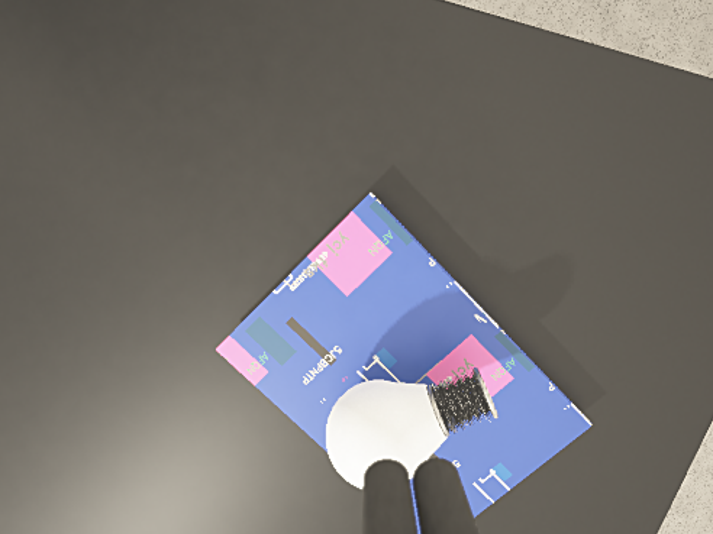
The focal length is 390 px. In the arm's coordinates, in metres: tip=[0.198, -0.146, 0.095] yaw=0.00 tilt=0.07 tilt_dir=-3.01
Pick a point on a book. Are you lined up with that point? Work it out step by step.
Book: at (403, 336)
Going straight down, the gripper lands at: (402, 332)
Offset right in the image ≈ 0.000 m
Offset up in the image ≈ -0.003 m
Image right, in the arm's axes = (cos(yaw), sin(yaw)) = (cos(0.00), sin(0.00)) = (1.000, 0.000)
Image up, in the arm's axes = (-sin(yaw), cos(yaw)) = (0.000, 1.000)
Move = offset right · image right + offset up · image up = 0.000 · (1.000, 0.000) + (-0.003) · (0.000, 1.000) = (0.000, -0.003) m
Target = tip + move = (0.198, -0.146) + (0.000, -0.003) = (0.198, -0.149) m
Distance to move = √(0.000² + (-0.003)²) = 0.003 m
Lined up (within 0.02 m)? 0.003 < 0.02, so yes
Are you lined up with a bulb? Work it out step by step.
Bulb: at (400, 421)
Going straight down, the gripper lands at: (402, 332)
Offset right in the image ≈ -0.001 m
Offset up in the image ≈ -0.028 m
Image right, in the arm's axes = (cos(yaw), sin(yaw)) = (cos(0.00), sin(0.00)) = (1.000, 0.000)
Image up, in the arm's axes = (-sin(yaw), cos(yaw)) = (0.000, 1.000)
Move = offset right · image right + offset up · image up = -0.001 · (1.000, 0.000) + (-0.028) · (0.000, 1.000) = (-0.001, -0.028) m
Target = tip + move = (0.198, -0.146) + (-0.001, -0.028) = (0.197, -0.174) m
Distance to move = √((-0.001)² + (-0.028)²) = 0.028 m
Lined up (within 0.02 m)? 0.028 ≥ 0.02, so no
